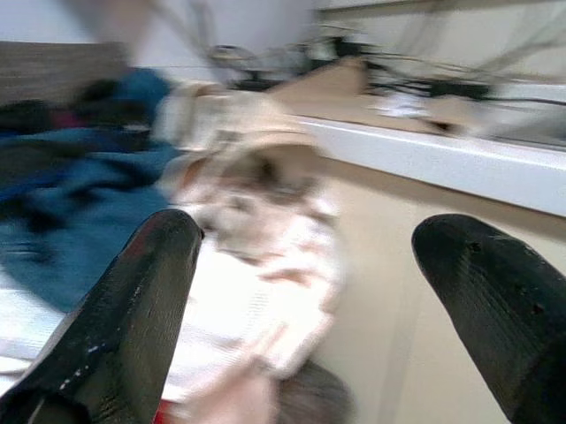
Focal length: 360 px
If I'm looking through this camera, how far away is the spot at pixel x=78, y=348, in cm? Approximately 5.4 cm
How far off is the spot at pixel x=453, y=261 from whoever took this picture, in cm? Approximately 8.4 cm
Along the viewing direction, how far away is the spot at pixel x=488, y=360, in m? Approximately 0.074 m
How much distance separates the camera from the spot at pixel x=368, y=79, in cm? Approximately 76.1 cm
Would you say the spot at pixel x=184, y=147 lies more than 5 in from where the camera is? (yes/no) Yes
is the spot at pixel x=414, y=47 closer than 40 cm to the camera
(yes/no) No
